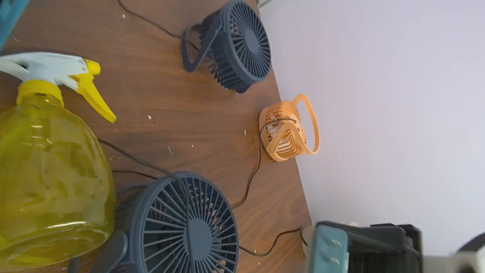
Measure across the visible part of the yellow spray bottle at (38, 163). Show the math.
Actual span ≈ 18.1 cm
Endpoints: (37, 266), (40, 52)
Apparent span = √((40 − 37)² + (266 − 52)²) = 214 px
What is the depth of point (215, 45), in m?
0.410
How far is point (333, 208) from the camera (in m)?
0.715
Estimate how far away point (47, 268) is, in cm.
22.1
